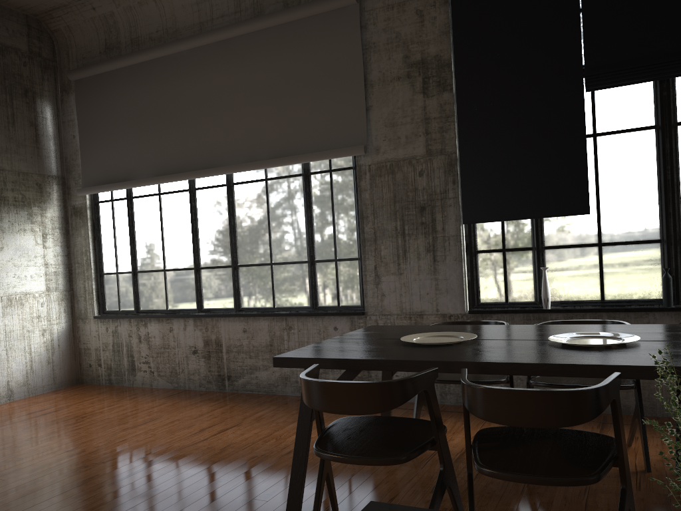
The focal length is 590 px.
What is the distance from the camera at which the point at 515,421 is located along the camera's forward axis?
2621mm

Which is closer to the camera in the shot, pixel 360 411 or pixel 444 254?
pixel 360 411

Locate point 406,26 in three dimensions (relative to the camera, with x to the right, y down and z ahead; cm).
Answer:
(70, -262, 624)

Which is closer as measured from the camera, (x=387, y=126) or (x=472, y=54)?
(x=472, y=54)

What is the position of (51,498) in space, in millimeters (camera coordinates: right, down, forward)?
(-2094, 1624, 4272)

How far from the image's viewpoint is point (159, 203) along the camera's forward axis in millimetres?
7984

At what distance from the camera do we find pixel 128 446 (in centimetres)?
545

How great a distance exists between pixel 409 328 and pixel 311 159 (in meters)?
2.64

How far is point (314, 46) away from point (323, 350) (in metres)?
4.12

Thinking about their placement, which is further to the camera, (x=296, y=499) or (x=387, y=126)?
(x=387, y=126)

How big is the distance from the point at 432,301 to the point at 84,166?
542 cm

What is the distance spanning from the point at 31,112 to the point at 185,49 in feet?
8.30

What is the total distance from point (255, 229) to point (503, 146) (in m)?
3.14

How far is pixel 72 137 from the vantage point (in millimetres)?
8532

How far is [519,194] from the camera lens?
5832 mm

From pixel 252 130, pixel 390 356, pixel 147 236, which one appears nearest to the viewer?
pixel 390 356

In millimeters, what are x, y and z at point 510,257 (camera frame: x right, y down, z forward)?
(1724, -169, 5981)

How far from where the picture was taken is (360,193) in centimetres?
657

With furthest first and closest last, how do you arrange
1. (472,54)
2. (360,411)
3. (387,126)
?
(387,126), (472,54), (360,411)

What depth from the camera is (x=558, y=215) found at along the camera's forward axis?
18.6 feet

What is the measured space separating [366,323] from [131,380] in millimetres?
3737

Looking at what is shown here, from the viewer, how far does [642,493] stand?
376 centimetres

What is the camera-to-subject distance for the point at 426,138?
6.20 meters
